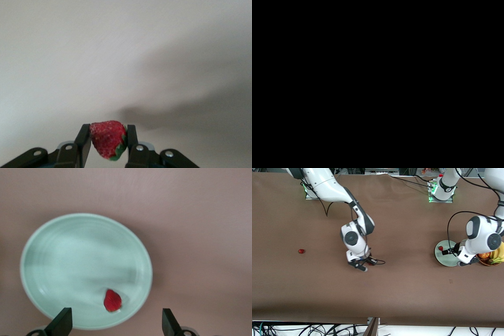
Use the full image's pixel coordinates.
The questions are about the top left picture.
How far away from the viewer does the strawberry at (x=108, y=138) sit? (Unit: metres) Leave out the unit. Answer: 0.127
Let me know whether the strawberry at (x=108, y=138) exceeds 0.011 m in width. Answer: yes
